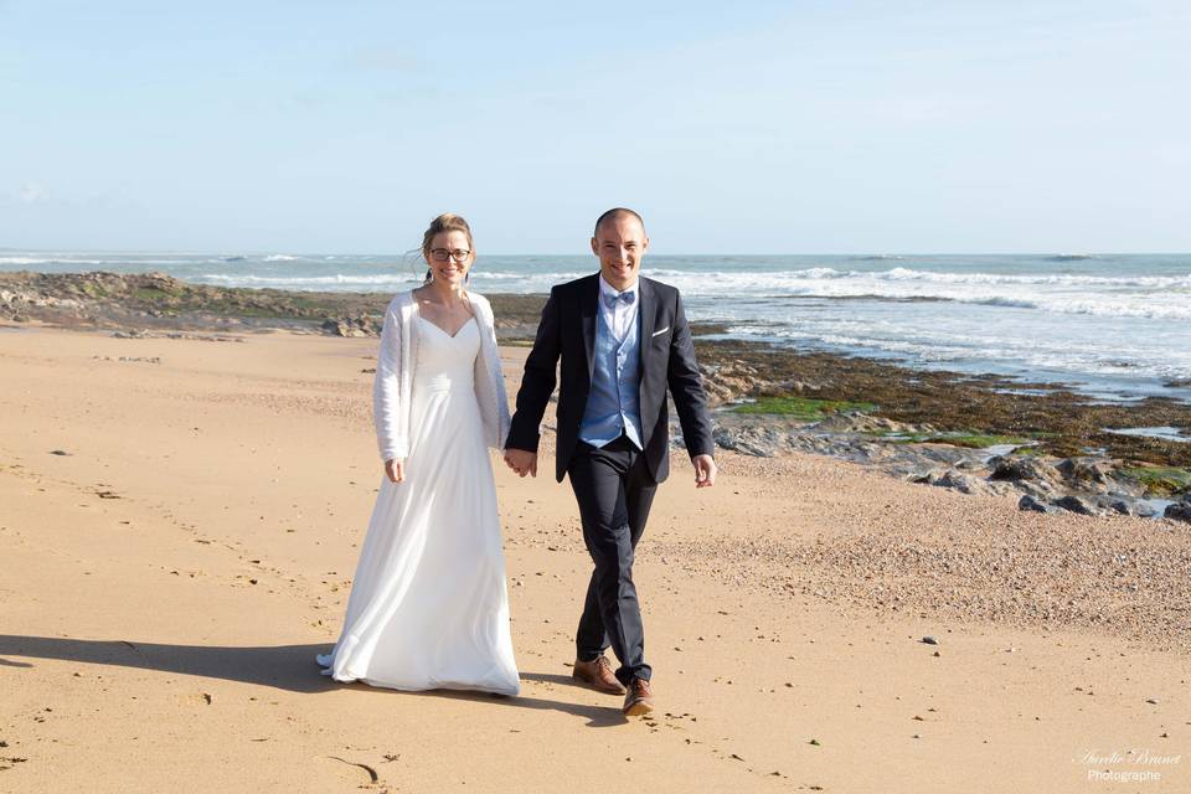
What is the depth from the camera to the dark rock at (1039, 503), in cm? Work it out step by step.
Edge pixels: (1017, 504), (1057, 510)
Physical size parallel to the image plane ≈ 35.1 cm
Size in pixels = √((1057 - 1017)² + (510 - 504)²) = 40 px
Focal length ≈ 1160 px
Distance = focal length · physical size / size in pixels = 1160 · 35.1 / 40 = 1017.9 cm
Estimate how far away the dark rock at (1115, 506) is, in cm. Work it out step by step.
Edge pixels: (1095, 503), (1139, 508)
Physical size parallel to the image plane ≈ 40.2 cm
Size in pixels = √((1139 - 1095)² + (508 - 503)²) = 44 px
Distance = focal length · physical size / size in pixels = 1160 · 40.2 / 44 = 1059.8 cm
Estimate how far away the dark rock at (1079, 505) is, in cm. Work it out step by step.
Edge pixels: (1055, 499), (1098, 514)
Physical size parallel to the image plane ≈ 40.6 cm
Size in pixels = √((1098 - 1055)² + (514 - 499)²) = 46 px
Distance = focal length · physical size / size in pixels = 1160 · 40.6 / 46 = 1023.8 cm
